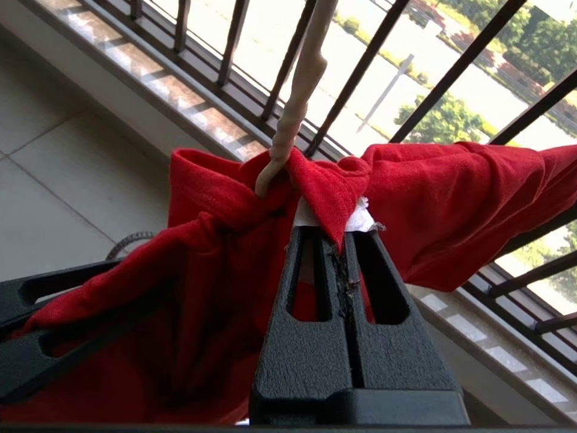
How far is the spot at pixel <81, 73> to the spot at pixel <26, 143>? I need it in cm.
About 23.9 centimeters, straight-line.
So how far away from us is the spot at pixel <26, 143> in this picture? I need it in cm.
About 103.9 centimeters.
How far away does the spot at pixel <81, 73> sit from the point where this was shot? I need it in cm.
Estimated at 101.4 centimeters.
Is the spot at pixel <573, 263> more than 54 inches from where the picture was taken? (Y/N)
N.
